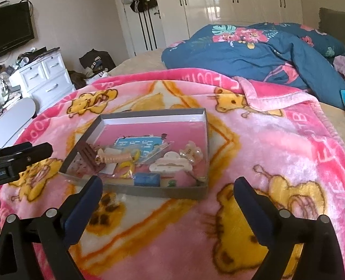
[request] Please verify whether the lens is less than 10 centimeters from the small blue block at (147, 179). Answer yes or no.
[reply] No.
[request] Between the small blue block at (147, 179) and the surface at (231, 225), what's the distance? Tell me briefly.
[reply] They're about 15.3 centimeters apart.
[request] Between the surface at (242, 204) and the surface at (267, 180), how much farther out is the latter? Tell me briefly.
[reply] by 15.6 centimeters
